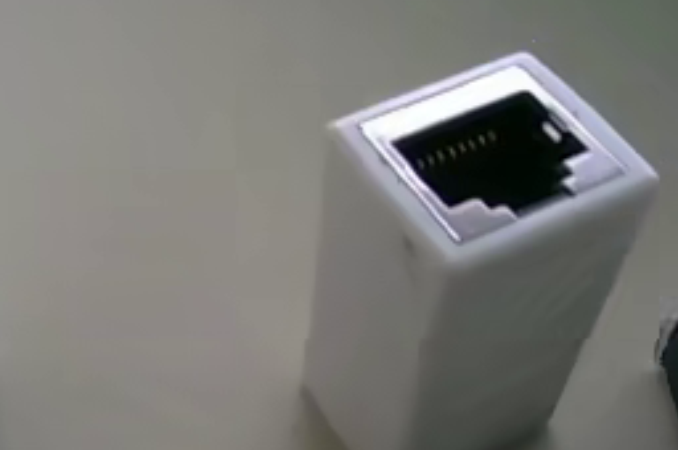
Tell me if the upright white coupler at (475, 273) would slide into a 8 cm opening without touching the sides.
yep

